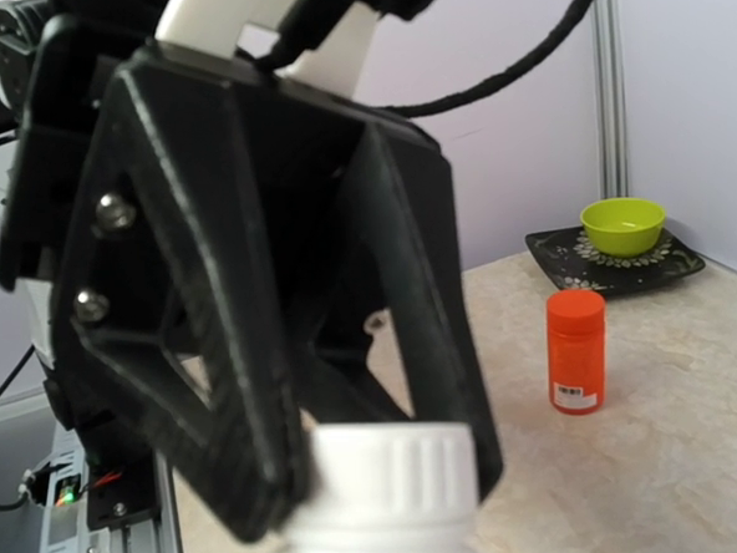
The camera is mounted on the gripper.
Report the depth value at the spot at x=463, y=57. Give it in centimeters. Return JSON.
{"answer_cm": 83.0}

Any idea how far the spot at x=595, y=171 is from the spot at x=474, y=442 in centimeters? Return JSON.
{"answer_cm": 96.2}

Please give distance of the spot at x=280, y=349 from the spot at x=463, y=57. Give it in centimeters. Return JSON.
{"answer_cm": 81.7}

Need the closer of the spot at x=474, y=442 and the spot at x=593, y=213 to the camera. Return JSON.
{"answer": "spot at x=474, y=442"}

